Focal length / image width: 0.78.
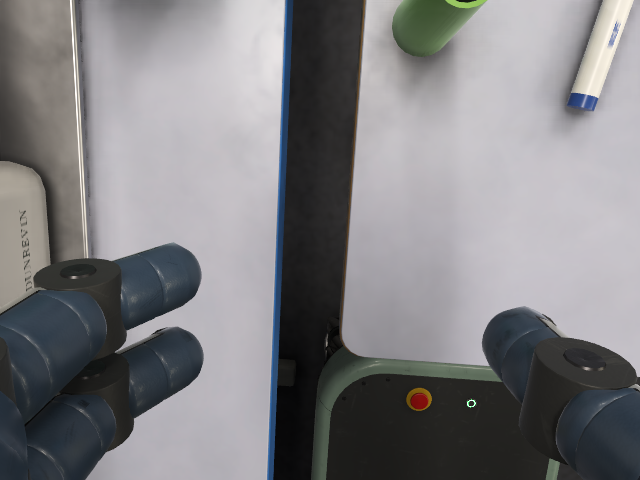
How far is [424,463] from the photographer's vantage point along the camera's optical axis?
0.983m

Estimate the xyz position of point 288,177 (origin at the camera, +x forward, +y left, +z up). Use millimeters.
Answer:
(1123, 70, 139)

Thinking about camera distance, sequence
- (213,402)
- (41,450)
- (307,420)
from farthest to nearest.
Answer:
(307,420) → (213,402) → (41,450)

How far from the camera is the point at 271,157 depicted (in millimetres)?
358

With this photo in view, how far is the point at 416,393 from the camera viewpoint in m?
0.940

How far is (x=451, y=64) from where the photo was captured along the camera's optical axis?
0.339m

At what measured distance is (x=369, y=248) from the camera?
0.371 meters

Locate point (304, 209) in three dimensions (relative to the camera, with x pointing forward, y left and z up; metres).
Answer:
(1.139, 0.035, 0.069)

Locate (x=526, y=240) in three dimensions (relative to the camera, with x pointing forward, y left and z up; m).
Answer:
(0.365, -0.149, 0.000)

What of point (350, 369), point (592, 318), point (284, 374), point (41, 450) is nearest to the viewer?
point (41, 450)

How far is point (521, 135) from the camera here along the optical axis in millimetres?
348

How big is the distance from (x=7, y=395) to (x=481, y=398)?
3.211 ft

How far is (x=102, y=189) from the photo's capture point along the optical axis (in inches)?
14.53

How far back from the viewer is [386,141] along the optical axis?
35.2cm

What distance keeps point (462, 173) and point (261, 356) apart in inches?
8.08

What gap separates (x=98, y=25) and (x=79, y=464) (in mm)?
330

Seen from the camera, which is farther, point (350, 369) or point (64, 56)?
point (350, 369)

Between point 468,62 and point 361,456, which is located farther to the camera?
point 361,456

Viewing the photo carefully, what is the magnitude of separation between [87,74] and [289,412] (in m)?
1.067

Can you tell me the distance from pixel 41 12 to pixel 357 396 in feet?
2.647

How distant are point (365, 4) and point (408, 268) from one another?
0.185 meters

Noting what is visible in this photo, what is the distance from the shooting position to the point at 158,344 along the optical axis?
4.77 inches
